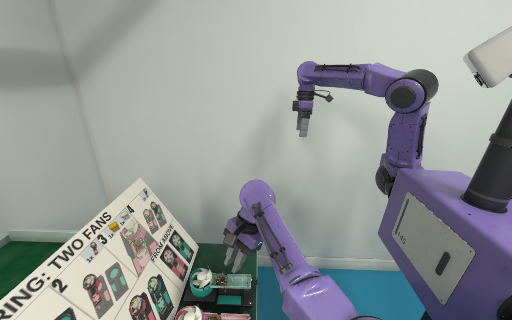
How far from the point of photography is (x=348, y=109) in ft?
3.524

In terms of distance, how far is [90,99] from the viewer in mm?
1073

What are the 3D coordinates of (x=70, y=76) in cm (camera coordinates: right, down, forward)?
(-92.1, -41.5, 102.4)

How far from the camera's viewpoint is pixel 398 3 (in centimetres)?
89.5

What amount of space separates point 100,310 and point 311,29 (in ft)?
3.811

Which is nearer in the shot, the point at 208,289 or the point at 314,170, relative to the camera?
the point at 208,289

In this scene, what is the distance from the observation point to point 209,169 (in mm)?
1222

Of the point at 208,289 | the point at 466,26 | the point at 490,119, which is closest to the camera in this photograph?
the point at 208,289

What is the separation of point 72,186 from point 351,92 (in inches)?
59.03

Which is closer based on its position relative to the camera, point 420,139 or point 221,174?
point 420,139

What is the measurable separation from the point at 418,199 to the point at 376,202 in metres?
0.895

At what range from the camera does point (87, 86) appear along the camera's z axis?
1.047 m

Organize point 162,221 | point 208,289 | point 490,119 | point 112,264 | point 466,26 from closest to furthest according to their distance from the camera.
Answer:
point 112,264 < point 208,289 < point 162,221 < point 466,26 < point 490,119

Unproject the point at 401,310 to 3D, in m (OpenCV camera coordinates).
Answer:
(0.885, 0.915, 1.254)

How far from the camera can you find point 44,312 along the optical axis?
0.307 metres

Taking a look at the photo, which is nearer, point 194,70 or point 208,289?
point 208,289

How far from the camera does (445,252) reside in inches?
16.16

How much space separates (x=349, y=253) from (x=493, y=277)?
1.270 meters

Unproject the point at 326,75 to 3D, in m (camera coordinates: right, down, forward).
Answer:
(0.227, -0.272, 0.664)

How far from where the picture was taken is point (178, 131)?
3.718 feet

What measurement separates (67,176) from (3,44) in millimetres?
573

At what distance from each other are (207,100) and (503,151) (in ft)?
3.366

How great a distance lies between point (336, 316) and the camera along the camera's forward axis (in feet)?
0.853
